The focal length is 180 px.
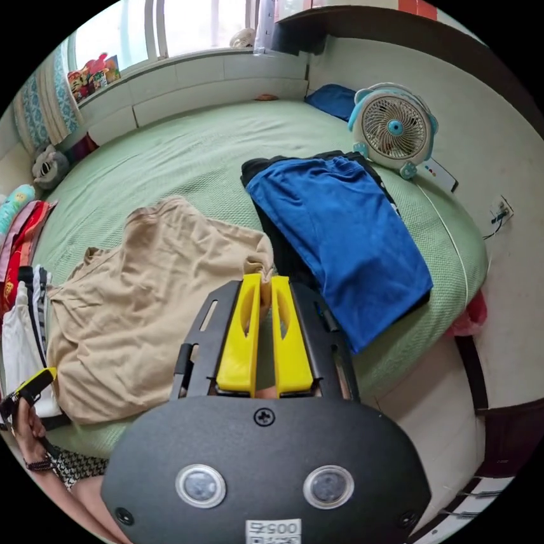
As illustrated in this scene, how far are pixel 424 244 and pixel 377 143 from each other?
0.444 meters

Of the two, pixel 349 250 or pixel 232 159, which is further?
pixel 232 159

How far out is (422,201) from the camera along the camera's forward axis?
498 millimetres

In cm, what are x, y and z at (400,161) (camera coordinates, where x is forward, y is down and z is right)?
(52.3, -45.0, 50.9)

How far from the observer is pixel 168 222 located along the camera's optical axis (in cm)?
38.1

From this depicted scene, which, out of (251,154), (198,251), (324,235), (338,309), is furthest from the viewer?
(251,154)

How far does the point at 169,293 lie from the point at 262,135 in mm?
785

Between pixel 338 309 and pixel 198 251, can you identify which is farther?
pixel 198 251

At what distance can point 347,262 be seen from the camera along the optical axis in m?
0.266

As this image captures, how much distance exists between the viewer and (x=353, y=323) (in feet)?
0.803

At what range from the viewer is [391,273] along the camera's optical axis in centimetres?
29.2

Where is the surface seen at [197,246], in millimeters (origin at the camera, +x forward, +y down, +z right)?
(352, -55, -155)

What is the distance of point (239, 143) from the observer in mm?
643

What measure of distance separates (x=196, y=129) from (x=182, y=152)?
33.6 centimetres

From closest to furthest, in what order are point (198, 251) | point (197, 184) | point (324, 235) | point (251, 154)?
point (324, 235), point (198, 251), point (197, 184), point (251, 154)

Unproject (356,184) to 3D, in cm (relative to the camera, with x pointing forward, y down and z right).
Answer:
(37.2, -21.2, 20.3)

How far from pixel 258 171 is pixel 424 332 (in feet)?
1.801

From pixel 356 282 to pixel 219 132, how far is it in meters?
0.967

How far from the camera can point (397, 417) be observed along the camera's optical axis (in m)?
0.654

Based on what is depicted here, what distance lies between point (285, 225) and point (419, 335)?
15.83 inches

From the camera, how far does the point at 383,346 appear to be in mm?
289

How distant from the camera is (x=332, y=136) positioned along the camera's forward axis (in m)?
0.713
